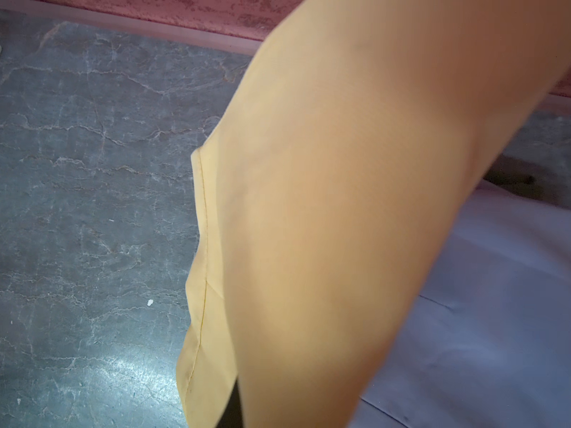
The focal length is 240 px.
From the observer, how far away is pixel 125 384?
0.814ft

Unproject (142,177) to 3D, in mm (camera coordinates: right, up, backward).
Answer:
(-166, 40, -266)

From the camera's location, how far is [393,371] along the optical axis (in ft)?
0.25

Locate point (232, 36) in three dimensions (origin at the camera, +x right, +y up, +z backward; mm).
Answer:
(-63, 196, -277)

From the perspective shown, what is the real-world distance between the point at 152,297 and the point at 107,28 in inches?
12.51

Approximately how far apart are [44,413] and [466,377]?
411 millimetres

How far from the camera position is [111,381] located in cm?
24.9

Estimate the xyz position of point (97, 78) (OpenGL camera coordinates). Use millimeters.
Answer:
(-233, 157, -278)

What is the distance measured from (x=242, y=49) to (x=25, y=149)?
293 mm

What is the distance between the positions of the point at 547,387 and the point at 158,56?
0.44 m

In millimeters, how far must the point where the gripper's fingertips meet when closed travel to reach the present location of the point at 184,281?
191

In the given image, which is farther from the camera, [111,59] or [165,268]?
[111,59]

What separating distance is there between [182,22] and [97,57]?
0.379 ft

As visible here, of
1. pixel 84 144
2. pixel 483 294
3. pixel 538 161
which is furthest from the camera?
pixel 84 144

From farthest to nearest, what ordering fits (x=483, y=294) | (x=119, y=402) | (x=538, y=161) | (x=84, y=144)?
(x=84, y=144)
(x=538, y=161)
(x=483, y=294)
(x=119, y=402)

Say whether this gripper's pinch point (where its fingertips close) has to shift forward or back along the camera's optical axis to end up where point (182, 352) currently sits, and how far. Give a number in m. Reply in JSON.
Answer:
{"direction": "forward", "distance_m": 0.029}

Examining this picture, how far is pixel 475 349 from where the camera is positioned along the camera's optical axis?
0.18m

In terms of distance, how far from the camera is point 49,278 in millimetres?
260

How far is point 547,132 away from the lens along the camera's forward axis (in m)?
0.25

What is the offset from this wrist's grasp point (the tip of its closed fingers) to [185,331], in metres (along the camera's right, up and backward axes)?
(-0.100, -0.068, -0.154)

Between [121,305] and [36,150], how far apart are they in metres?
0.21

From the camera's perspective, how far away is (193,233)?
0.848 ft

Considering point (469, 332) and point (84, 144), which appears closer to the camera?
point (469, 332)

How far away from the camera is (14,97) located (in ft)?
0.92

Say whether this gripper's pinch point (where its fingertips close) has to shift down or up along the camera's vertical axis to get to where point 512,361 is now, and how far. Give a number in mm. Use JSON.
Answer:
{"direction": "down", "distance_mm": 46}

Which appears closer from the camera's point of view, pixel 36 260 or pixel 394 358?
pixel 394 358

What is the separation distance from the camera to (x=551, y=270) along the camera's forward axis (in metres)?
0.18
